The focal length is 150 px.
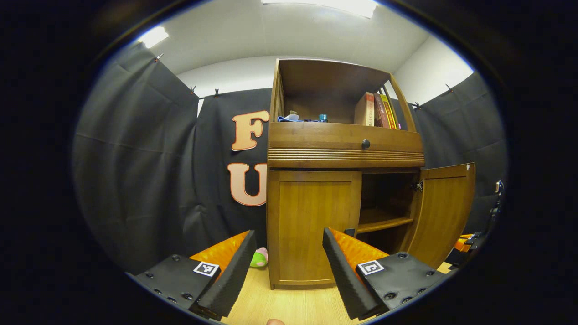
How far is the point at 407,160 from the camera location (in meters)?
0.367

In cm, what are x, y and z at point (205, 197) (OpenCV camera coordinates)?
(-57.4, 27.3, 86.2)

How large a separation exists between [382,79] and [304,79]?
45.5 centimetres

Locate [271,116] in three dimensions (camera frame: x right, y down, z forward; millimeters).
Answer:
(-56, -174, 456)

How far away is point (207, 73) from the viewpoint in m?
1.448

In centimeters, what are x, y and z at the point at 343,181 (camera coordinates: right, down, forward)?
(15.4, 6.0, 38.9)

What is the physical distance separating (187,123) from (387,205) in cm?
137.8

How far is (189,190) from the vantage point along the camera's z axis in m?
0.782

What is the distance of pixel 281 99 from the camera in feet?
2.245

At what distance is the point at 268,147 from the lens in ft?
1.296

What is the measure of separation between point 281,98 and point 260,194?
0.652 meters

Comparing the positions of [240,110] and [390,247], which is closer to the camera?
[390,247]

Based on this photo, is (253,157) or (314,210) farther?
(253,157)

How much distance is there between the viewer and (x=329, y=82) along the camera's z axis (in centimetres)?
69.4

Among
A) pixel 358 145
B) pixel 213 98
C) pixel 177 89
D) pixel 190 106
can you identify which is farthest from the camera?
pixel 213 98

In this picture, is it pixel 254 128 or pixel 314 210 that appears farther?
pixel 254 128

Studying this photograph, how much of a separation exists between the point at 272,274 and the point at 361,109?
913 millimetres

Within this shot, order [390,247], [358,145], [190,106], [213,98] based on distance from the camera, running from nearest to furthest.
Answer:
1. [358,145]
2. [390,247]
3. [190,106]
4. [213,98]

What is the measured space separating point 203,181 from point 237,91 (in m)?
0.850

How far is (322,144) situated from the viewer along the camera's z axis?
0.387 m

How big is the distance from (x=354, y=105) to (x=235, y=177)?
3.077 ft

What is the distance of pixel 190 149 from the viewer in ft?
2.799

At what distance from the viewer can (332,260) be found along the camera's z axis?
0.096m
